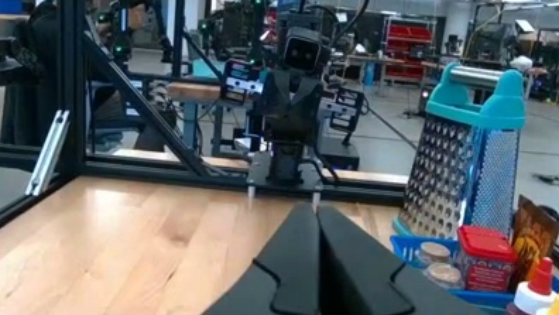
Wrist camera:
please estimate depth for the point at (x=287, y=267)
Give it in centimeters.
Answer:
7.3
Okay, the point at (x=387, y=192) versus the point at (x=85, y=233): which one's closer to the camera?
Answer:
point at (x=85, y=233)
Give me the direct distance from the point at (x=387, y=192) to the point at (x=86, y=249). Give it in centimeters.
Answer:
48.0
Kindly provide the distance between the point at (x=85, y=233) and the point at (x=72, y=95). Give it in centimeters.
Answer:
26.9
